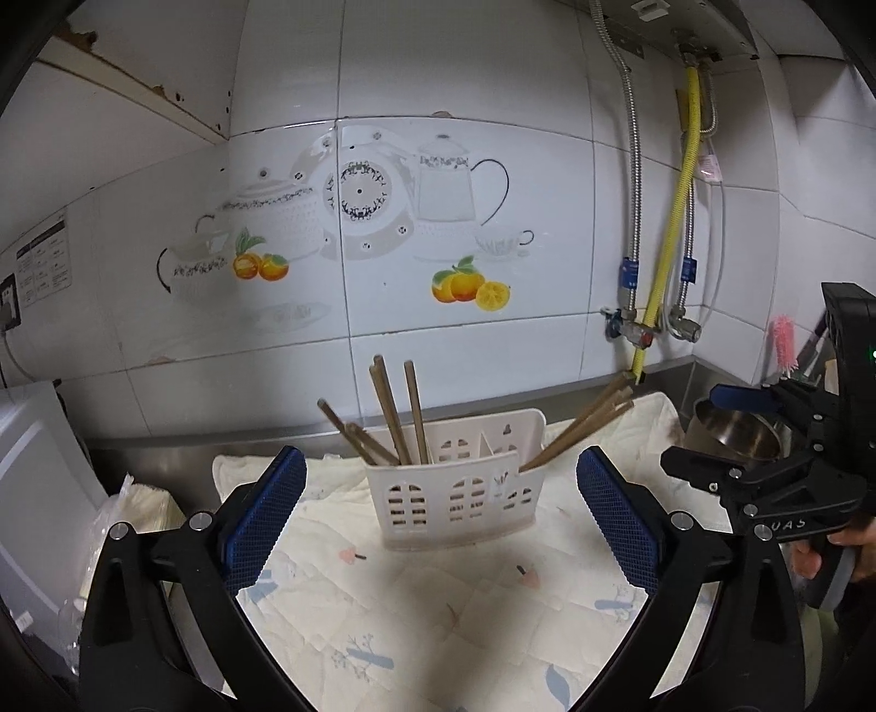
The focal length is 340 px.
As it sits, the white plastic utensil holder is fourteen centimetres tall.
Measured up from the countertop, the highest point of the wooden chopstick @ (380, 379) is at twenty-four centimetres.
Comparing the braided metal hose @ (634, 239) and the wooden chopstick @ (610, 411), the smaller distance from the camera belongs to the wooden chopstick.
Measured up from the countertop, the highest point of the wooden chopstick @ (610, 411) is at twenty centimetres.
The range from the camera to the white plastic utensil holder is thirty-two centimetres.
